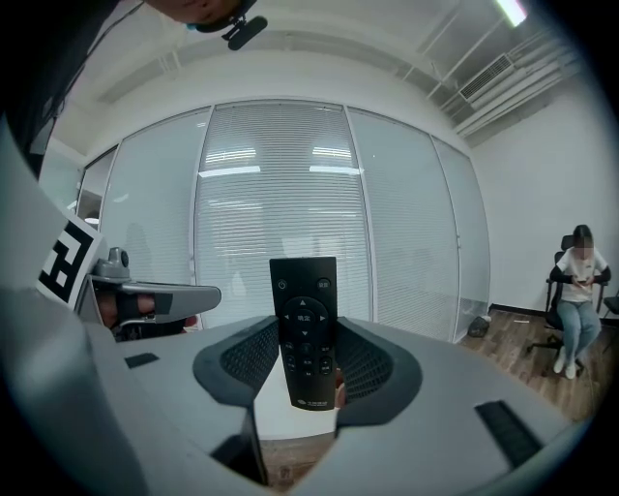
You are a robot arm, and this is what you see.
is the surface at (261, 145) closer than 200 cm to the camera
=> Yep
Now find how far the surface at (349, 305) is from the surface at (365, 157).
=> Approx. 101.6 cm
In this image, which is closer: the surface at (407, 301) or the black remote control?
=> The black remote control
